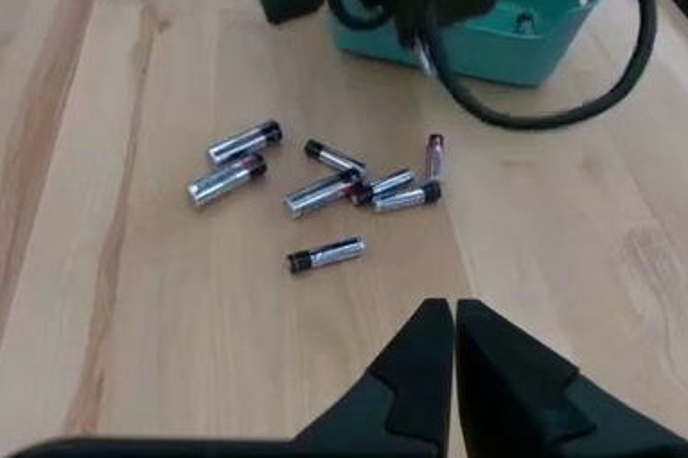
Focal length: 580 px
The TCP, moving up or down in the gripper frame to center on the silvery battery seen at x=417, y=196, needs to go 5.8 cm down.
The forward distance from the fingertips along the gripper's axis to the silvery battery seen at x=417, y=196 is 24.4 cm.
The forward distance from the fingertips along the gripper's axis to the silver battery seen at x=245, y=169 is 24.2 cm.
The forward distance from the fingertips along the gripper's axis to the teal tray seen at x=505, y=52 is 34.8 cm.
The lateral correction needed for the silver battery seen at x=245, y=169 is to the left.
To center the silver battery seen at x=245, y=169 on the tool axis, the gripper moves 10.4 cm left and 4.0 cm down.
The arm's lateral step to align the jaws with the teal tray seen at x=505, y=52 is 6.7 cm right.
